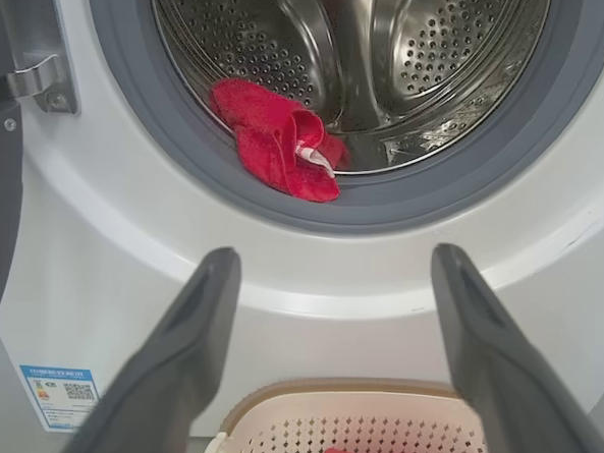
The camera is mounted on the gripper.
Prompt: quick check: the spot at [498, 176] or the spot at [393, 307] closer to cam?
Response: The spot at [498, 176] is closer.

Prompt: What's the depth of the spot at [319, 174] in this frame?
Response: About 39.8 cm.

Prompt: Please tell me the depth of the spot at [127, 184] as seen from the camera.
Response: 38.9 cm.

Prompt: The spot at [132, 241] from the spot at [152, 232], distance?
Response: My estimate is 1.7 cm.

Prompt: How far is the spot at [176, 190] from where the picture was taken?
Response: The depth is 38.7 cm.

Prompt: How far off is the spot at [152, 232] from whoever took this picture?
Response: I'd say 41.5 cm.

Prompt: Give the depth of the spot at [132, 241] relative to the camera.
Response: The spot at [132, 241] sits about 40.9 cm away.

Prompt: how far away is the spot at [319, 174] from the spot at [127, 184]
Response: Around 14.8 cm, point to point.

